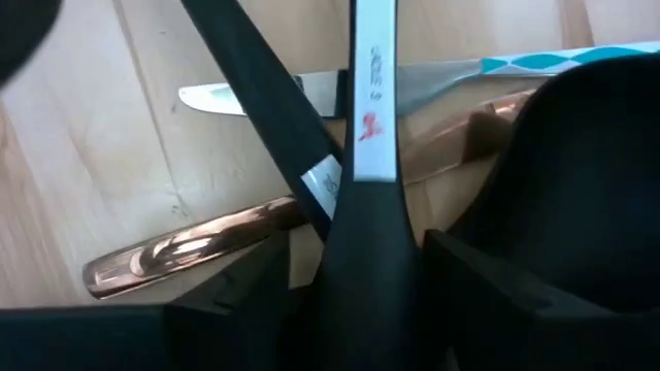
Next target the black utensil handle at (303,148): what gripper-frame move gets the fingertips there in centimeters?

left 1.9 centimetres, up 3.2 centimetres and forward 0.1 centimetres

